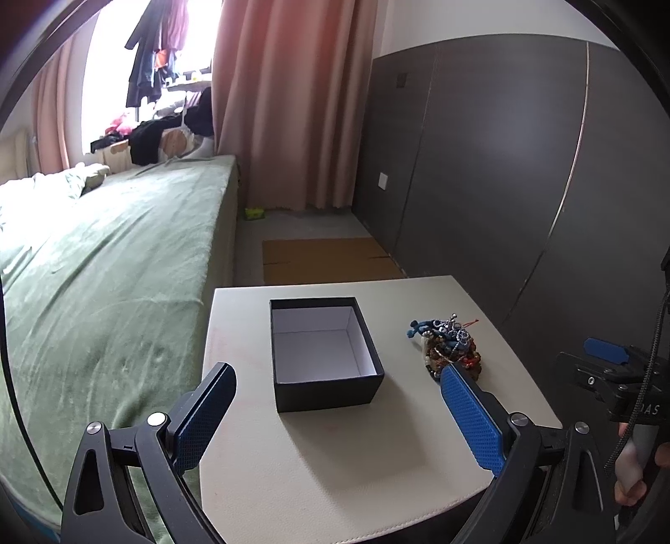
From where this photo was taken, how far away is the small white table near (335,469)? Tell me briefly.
Approximately 0.198 metres.

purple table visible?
no

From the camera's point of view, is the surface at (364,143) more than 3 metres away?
no

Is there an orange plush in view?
no

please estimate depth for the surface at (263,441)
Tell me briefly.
Roughly 0.211 metres from the viewpoint.

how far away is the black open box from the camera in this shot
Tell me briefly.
0.307 metres from the camera.

